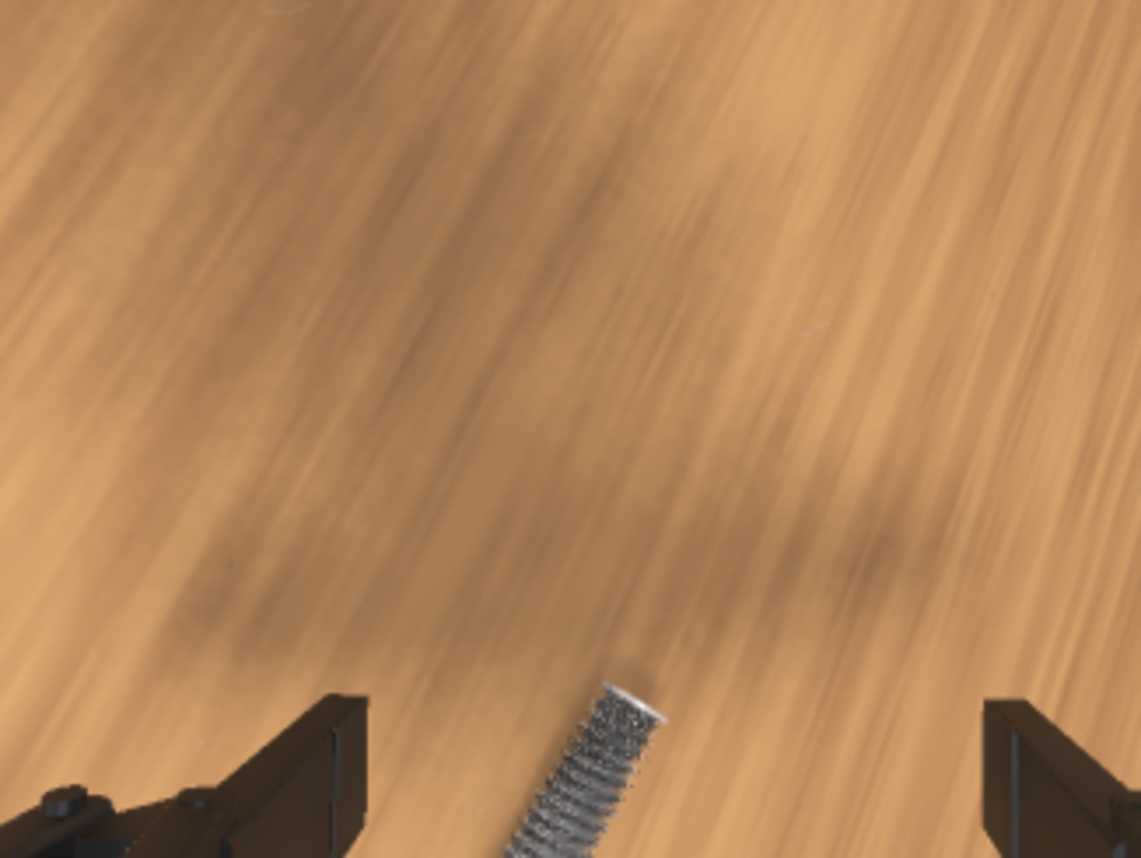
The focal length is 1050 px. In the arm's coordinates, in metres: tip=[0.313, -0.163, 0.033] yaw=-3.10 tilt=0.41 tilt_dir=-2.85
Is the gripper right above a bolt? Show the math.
Bolt: pixel (547, 852)
Going straight down, the gripper lands at: (512, 645)
Error right in the picture ≈ 0.003 m
Error up in the picture ≈ -0.041 m
Picture right, in the arm's axes = (cos(yaw), sin(yaw)) = (cos(-3.10), sin(-3.10)) = (-0.999, -0.042)
Picture up, in the arm's axes = (-sin(yaw), cos(yaw)) = (0.042, -0.999)
Move = error right × picture right + error up × picture up = 0.003 × (-0.999, -0.042) + (-0.041) × (0.042, -0.999) = (-0.005, 0.041) m
Target = tip + move = (0.313, -0.163) + (-0.005, 0.041) = (0.308, -0.122) m
Length of the move = √((-0.005)² + 0.041²) = 0.041 m
Lined up (within 0.02 m)? 0.041 ≥ 0.02, so no
